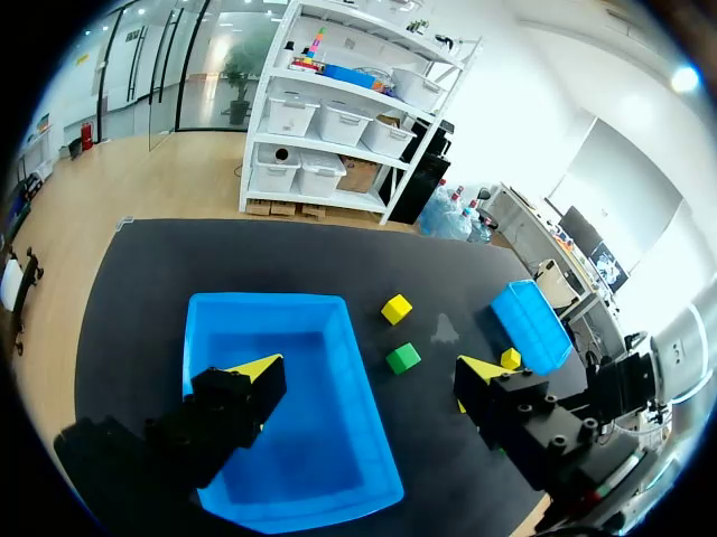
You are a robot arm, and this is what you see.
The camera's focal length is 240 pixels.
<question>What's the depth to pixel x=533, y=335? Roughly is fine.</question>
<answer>Approx. 394 millimetres</answer>
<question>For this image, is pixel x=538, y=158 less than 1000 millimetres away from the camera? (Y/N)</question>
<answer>N</answer>
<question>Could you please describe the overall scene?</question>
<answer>The photo shows a robotic workspace with dark grippers above a table that holds trays and small blocks. Behind the table are a white shelving unit with storage containers, a wooden-looking floor and glass doors. A desk with monitors stands to the right.</answer>
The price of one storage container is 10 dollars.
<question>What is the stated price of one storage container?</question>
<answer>The stated price of one storage container is 10 dollars.</answer>
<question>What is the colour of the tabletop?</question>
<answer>The tabletop is black.</answer>
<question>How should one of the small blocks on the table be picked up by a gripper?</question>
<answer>The gripper should close gently on two opposite faces of the block and lift it straight up.</answer>
